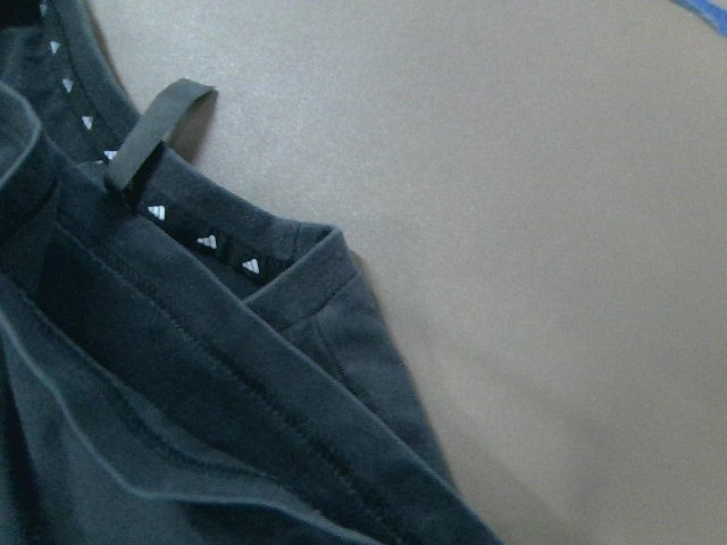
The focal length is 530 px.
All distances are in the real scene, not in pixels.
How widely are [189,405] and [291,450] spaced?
0.036 m

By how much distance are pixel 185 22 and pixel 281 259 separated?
0.366 feet

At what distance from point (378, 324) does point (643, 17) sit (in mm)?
141

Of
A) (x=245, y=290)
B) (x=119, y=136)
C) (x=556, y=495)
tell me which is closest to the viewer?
(x=556, y=495)

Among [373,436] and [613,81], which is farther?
[613,81]

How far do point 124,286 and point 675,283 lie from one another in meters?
0.175

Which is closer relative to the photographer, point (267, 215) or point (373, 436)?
point (373, 436)

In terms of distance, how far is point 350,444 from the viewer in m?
0.156

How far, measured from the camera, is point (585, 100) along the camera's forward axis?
178mm

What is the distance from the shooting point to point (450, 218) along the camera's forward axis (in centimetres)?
17.6

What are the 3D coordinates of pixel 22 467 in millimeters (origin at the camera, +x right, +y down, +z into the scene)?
(-108, 62, 165)

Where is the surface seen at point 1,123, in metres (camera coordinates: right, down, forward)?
(-0.127, -0.052, 0.183)

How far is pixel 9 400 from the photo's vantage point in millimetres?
167

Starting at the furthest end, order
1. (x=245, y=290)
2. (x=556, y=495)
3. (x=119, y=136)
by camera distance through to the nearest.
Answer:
(x=119, y=136), (x=245, y=290), (x=556, y=495)

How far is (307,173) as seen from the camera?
188 millimetres

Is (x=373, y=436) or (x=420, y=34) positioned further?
(x=420, y=34)

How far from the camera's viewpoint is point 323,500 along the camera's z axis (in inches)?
6.09

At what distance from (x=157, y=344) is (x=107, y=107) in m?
0.098

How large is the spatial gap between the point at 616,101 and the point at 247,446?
0.165 metres

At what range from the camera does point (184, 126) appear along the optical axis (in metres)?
0.200

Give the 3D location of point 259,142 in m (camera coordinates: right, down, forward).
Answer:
(-0.039, -0.047, 0.193)

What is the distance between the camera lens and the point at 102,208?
181mm

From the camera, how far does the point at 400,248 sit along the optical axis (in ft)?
0.578
